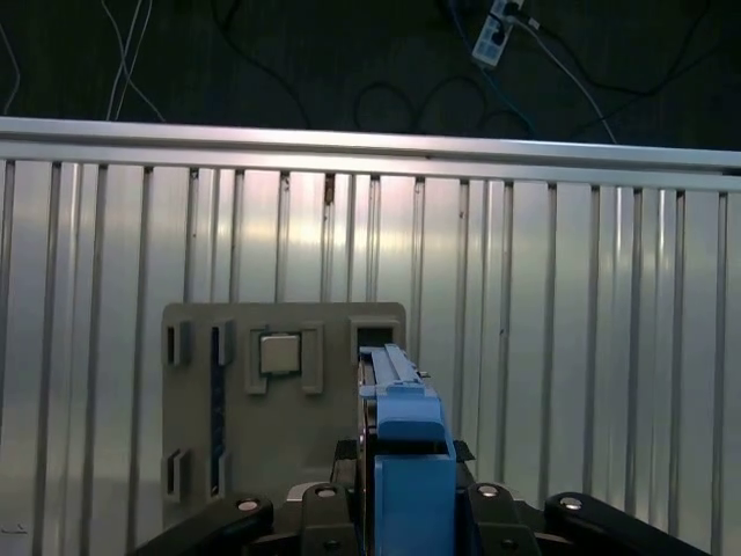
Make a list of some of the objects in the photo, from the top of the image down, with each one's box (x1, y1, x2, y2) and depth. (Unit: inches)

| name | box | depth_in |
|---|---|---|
| white power strip | [472, 0, 524, 68] | 49.2 |
| gray plastic board | [162, 303, 405, 526] | 15.4 |

